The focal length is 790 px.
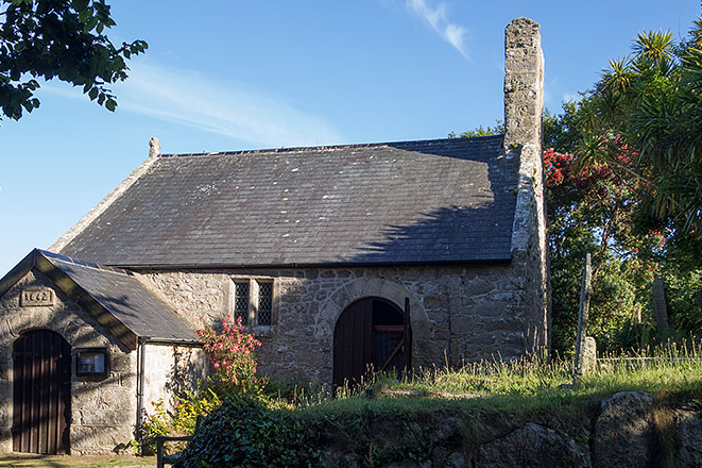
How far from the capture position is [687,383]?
32.6 ft

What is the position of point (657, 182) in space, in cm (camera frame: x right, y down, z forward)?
(675, -113, 1798)

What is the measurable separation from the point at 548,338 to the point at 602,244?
6.97 meters

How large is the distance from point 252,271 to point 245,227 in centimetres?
168

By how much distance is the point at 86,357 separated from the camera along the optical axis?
1449cm

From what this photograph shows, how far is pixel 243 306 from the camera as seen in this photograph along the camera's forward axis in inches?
702

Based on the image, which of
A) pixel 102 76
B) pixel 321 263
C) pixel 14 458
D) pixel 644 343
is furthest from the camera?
pixel 644 343

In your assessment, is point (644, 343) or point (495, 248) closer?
point (495, 248)

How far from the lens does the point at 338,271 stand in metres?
17.1

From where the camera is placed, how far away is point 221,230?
1907 centimetres

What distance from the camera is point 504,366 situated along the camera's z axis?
45.8ft

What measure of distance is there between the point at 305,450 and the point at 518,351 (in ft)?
25.8

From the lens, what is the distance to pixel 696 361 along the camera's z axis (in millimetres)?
11893

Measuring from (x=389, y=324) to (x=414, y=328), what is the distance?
34.9 inches

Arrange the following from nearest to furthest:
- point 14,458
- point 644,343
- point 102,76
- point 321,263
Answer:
point 102,76 → point 14,458 → point 321,263 → point 644,343

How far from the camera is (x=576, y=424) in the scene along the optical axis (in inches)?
373

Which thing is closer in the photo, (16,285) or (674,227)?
(16,285)

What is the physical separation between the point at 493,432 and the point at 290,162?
538 inches

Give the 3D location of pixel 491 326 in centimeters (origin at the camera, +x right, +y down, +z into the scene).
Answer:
(282, 186, 1612)

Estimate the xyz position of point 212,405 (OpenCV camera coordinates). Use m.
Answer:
(-2.71, 3.37, 15.36)

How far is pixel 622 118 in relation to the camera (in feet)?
67.6

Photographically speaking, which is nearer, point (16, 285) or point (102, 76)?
point (102, 76)

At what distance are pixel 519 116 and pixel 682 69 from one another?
4099mm
